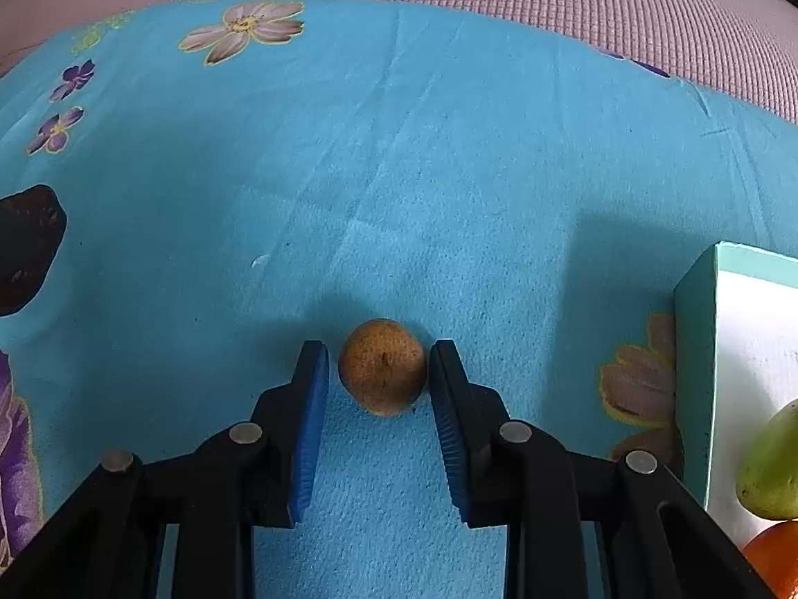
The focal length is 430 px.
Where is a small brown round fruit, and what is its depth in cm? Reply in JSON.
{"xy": [382, 376], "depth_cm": 10.7}
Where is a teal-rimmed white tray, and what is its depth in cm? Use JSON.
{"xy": [697, 294], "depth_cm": 10.3}
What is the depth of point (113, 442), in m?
0.108
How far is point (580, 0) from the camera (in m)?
0.264
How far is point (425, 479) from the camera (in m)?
0.102
